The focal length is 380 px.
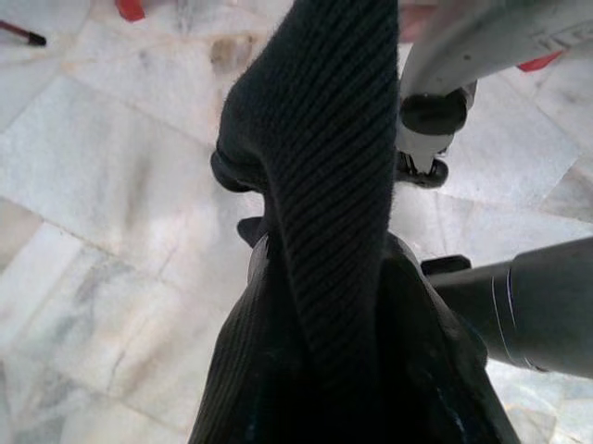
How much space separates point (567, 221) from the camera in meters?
0.82

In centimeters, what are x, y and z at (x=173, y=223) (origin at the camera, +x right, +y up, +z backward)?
(-27.3, -0.6, -81.7)

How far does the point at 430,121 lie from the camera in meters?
0.45

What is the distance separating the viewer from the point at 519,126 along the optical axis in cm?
82.8

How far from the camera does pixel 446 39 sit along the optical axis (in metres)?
0.35

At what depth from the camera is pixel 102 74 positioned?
2.826ft

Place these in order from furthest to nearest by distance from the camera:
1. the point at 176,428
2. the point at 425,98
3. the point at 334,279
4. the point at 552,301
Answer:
the point at 176,428 > the point at 425,98 > the point at 552,301 > the point at 334,279

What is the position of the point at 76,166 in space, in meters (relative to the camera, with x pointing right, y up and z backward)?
(-0.504, 0.123, -0.847)

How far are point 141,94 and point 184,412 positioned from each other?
27.51 inches

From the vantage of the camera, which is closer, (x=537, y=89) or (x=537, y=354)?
(x=537, y=354)

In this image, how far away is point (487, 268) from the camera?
30.3 cm

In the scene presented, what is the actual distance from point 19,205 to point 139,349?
0.43m

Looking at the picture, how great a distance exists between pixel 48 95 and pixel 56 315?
50.3 cm

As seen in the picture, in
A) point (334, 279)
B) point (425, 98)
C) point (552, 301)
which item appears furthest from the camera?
point (425, 98)

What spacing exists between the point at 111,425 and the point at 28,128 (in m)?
0.69

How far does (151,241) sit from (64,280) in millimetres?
216

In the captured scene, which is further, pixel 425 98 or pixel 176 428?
pixel 176 428

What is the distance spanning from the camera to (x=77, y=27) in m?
0.88

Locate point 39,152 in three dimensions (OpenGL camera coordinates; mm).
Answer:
(-595, 157, -857)

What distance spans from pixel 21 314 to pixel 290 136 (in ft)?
3.31

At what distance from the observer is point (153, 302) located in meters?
0.81

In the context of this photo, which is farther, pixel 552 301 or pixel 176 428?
pixel 176 428

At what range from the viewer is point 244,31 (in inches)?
33.20
